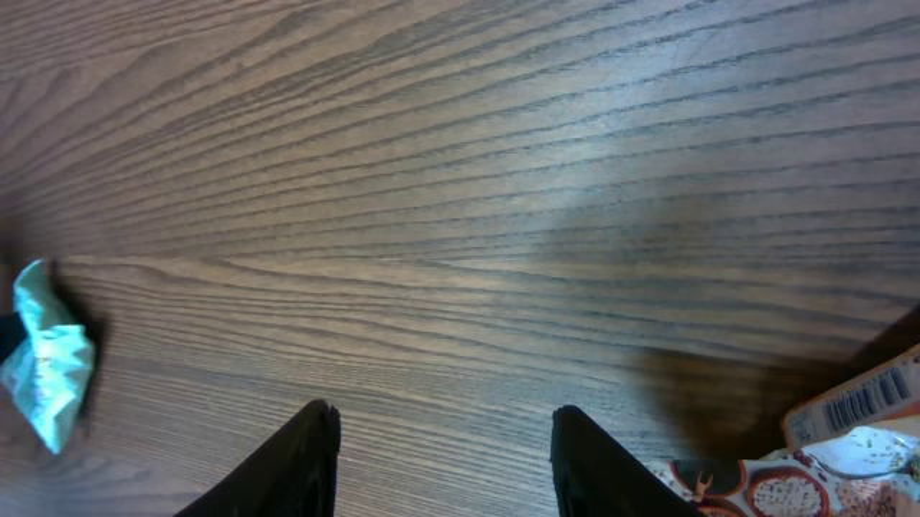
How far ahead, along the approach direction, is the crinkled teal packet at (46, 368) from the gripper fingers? About 18.3 centimeters
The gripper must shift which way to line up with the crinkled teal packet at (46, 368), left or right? Left
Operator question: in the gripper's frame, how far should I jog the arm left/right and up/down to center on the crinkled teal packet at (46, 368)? Left by 28.2 centimeters / down by 13.1 centimeters
